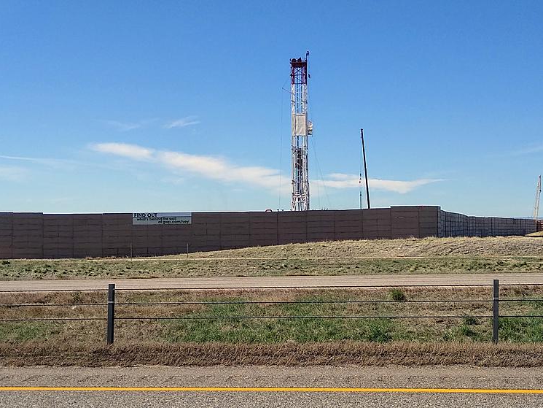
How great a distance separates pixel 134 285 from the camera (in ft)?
84.6

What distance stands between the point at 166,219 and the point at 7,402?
5583 centimetres

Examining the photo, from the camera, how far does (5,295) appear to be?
21.0 meters

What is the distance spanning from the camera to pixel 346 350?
1001cm

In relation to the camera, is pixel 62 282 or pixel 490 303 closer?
pixel 490 303

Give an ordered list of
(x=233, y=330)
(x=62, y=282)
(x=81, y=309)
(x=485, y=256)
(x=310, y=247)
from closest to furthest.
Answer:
(x=233, y=330) → (x=81, y=309) → (x=62, y=282) → (x=485, y=256) → (x=310, y=247)

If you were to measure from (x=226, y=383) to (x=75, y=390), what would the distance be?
1873 mm

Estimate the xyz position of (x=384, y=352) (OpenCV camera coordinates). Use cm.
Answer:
(169, 222, 991)

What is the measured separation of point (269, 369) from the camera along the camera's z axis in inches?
365

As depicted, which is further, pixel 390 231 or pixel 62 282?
pixel 390 231

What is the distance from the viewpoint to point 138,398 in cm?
770

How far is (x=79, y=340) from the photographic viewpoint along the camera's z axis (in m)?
12.3

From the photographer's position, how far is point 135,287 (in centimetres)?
2436

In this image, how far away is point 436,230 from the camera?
63.1 meters

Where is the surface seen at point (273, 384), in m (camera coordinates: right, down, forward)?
(0.03, 2.29, 8.36)

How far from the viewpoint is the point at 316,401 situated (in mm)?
7553

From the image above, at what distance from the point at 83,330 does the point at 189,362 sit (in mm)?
5083

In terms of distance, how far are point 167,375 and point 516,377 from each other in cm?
460

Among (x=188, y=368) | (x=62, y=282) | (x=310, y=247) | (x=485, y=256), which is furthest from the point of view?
(x=310, y=247)

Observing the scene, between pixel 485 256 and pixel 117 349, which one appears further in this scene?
pixel 485 256

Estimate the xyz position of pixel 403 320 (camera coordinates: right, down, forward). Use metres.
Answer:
(2.93, 2.58, 14.73)

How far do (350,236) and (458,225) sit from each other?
16965mm

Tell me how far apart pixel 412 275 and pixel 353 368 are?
20.7 metres
